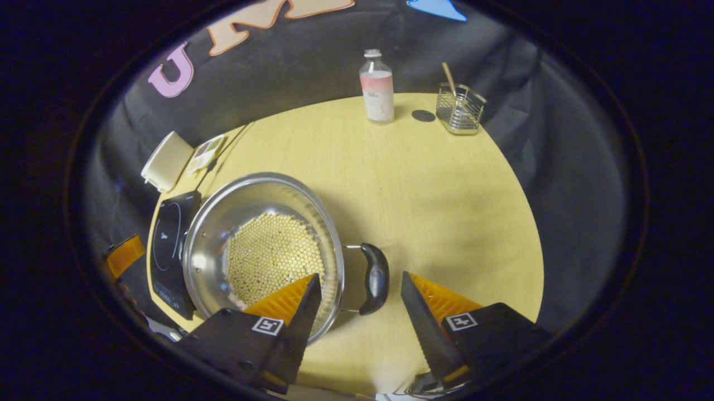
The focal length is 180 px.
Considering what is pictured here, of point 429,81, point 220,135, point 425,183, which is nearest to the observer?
point 425,183

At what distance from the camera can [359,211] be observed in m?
0.262

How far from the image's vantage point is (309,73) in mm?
335

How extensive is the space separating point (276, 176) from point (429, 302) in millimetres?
225

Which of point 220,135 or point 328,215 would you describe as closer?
point 328,215

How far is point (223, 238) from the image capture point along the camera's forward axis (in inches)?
9.83

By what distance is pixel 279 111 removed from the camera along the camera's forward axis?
45.3cm

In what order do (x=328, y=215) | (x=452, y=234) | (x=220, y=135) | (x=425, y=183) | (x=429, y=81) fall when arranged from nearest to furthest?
(x=328, y=215) < (x=452, y=234) < (x=425, y=183) < (x=429, y=81) < (x=220, y=135)

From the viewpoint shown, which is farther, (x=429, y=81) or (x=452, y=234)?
(x=429, y=81)

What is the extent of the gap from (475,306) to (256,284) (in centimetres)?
28.5

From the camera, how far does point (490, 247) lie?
0.203 meters

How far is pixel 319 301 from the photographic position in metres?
0.131

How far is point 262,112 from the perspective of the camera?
17.40 inches

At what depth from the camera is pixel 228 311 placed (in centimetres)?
6.2

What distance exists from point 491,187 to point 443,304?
26.2cm

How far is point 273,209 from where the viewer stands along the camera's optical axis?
0.858 ft

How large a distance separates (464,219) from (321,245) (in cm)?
21.1

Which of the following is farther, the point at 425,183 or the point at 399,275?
the point at 425,183

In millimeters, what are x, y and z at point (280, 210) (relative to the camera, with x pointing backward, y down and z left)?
(-260, 10, 120)

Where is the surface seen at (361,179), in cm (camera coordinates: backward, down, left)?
(-29.0, -4.8, -0.6)

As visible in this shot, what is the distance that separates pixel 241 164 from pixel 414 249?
43.1cm

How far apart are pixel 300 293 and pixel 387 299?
134mm

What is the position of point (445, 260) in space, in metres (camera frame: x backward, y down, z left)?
(-0.208, 0.085, -0.117)
